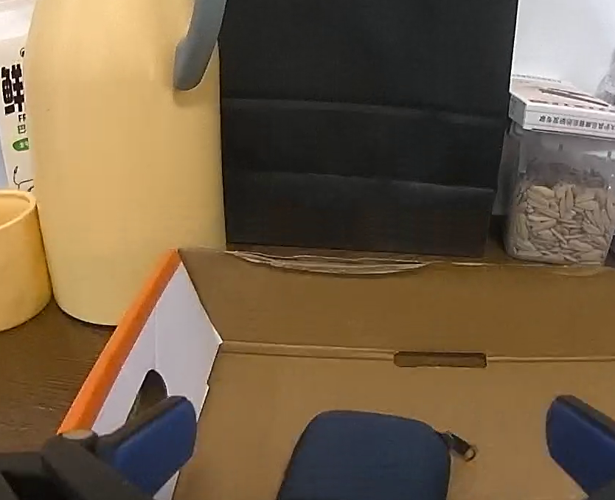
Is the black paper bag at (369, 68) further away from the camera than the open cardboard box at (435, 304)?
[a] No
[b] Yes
[b]
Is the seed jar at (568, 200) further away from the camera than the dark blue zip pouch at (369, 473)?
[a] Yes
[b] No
[a]
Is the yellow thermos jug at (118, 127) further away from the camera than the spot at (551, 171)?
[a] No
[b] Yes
[a]
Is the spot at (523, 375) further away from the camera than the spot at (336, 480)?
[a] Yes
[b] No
[a]
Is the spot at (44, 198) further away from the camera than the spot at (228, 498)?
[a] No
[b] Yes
[b]
